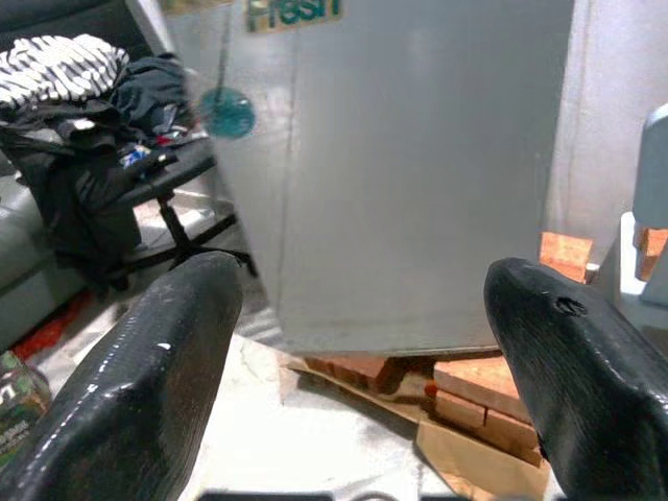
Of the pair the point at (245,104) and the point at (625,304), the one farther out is the point at (625,304).
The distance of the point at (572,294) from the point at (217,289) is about 6.6 cm.
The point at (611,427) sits 6.0 cm from the camera.
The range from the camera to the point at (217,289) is 8.6 cm.
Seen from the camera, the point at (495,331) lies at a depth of 9.8 cm.
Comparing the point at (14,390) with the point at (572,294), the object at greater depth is the point at (14,390).
